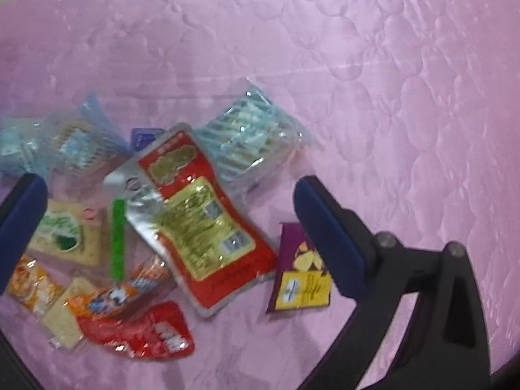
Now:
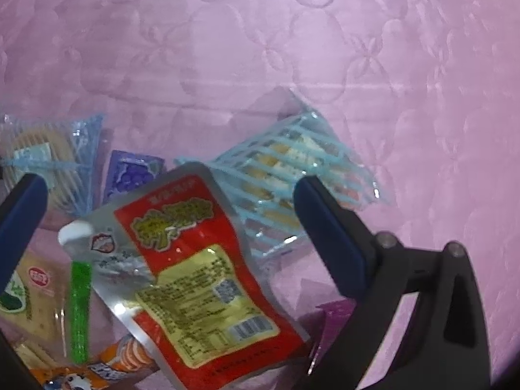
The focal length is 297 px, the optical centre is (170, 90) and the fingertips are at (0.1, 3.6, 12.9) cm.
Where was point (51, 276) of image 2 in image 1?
[99, 212]
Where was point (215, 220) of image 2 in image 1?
[199, 159]
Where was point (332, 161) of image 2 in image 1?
[268, 117]
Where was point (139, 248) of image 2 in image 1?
[155, 184]
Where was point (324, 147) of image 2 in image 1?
[262, 109]
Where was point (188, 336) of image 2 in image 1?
[193, 252]
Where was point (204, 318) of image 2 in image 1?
[201, 233]
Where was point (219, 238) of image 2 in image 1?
[203, 171]
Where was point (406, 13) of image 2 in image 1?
[346, 10]
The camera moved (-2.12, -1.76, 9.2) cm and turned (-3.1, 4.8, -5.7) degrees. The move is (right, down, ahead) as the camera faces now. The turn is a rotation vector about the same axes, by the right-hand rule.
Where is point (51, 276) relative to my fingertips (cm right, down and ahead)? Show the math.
Match in image 1: (99, 212)
Lens distortion: too large to triangulate
Depth ~ 13.6 cm
Right of the camera ~ -6.9 cm
Down from the camera ~ 10.7 cm
Offset = (right, down, depth) - fingertips = (-6.9, 10.7, 13.6) - (0.1, 3.6, 12.9) = (-7.0, 7.1, 0.7) cm
Between the fingers? no
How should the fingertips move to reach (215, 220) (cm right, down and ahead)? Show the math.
Match in image 1: (199, 159)
Lens distortion: noticeable, but triangulation still works here
Corrected for the turn = (199, 159) rotated by (3.1, -4.8, 5.7) degrees = (168, 143)
Shift in y = 143 - 220 = -77 px
Pixels from centre = 143 - 90 = 53 px
Depth = (focal length * move down - pixels from centre * move ahead) / shift = (297 * (-1.76) - 53 * 9.2) / (-77) = (-522.72 - 487.6) / (-77) = -1010.32 / (-77) = 13.1 cm
Right of the camera ~ 2.2 cm
Down from the camera ~ 6.2 cm
Offset = (right, down, depth) - fingertips = (2.2, 6.2, 13.1) - (0.1, 3.6, 12.9) = (2.1, 2.6, 0.2) cm
Between the fingers? no
